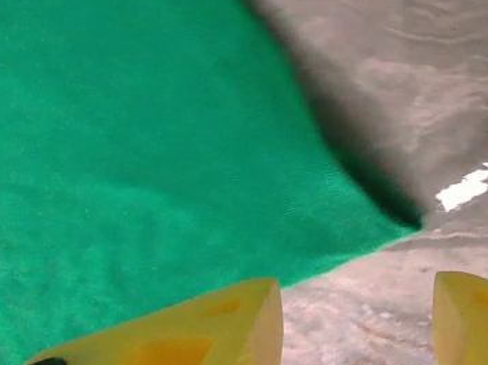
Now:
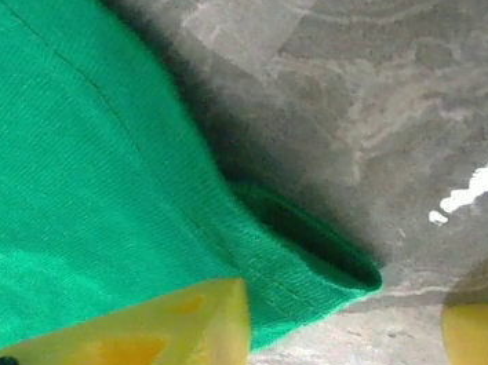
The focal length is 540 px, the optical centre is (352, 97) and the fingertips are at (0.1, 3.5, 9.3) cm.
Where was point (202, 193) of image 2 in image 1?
[296, 151]
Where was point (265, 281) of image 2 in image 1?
[333, 221]
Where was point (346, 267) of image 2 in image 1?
[397, 214]
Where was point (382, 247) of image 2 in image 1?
[426, 200]
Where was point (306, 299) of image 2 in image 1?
[363, 236]
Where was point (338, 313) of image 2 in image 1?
[385, 249]
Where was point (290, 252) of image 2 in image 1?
[355, 200]
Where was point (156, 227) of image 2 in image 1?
[253, 175]
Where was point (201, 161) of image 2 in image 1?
[304, 126]
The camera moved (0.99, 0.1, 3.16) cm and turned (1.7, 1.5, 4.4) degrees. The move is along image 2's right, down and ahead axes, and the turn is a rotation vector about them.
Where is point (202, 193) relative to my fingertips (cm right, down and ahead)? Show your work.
In image 1: (296, 151)
Lens distortion: small
With the camera's turn undone = (296, 151) rotated by (-1.7, -1.5, -4.4) degrees = (286, 172)
Parallax in x = 286 - 202 = 84 px
Pixels from centre = 286 - 352 = -66 px
Depth = (focal length * move right - pixels from centre * move ahead) / parallax = (540 * 0.99 - (-66) * 3.16) / 84 = (534.6 - (-208.56)) / 84 = 743.16 / 84 = 8.8 cm
Right of the camera = (x - centre x) * depth / focal length = (202 - 352) * 8.8 / 540 = -2.4 cm
Down from the camera = (y - centre y) * depth / focal length = (193 - 97) * 8.8 / 540 = 1.6 cm
Offset = (right, down, depth) - fingertips = (-2.4, 1.6, 8.8) - (0.1, 3.5, 9.3) = (-2.5, -1.9, -0.5) cm
Between the fingers? no
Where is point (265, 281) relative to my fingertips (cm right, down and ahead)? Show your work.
In image 1: (333, 221)
Lens distortion: small
With the camera's turn undone = (333, 221) rotated by (-1.7, -1.5, -4.4) degrees = (329, 240)
Parallax in x = 329 - 265 = 64 px
Pixels from centre = 329 - 352 = -23 px
Depth = (focal length * move right - pixels from centre * move ahead) / parallax = (540 * 0.99 - (-23) * 3.16) / 64 = (534.6 - (-72.68)) / 64 = 607.28 / 64 = 9.5 cm
Right of the camera = (x - centre x) * depth / focal length = (265 - 352) * 9.5 / 540 = -1.5 cm
Down from the camera = (y - centre y) * depth / focal length = (281 - 97) * 9.5 / 540 = 3.2 cm
Offset = (right, down, depth) - fingertips = (-1.5, 3.2, 9.5) - (0.1, 3.5, 9.3) = (-1.6, -0.3, 0.2) cm
Between the fingers? yes
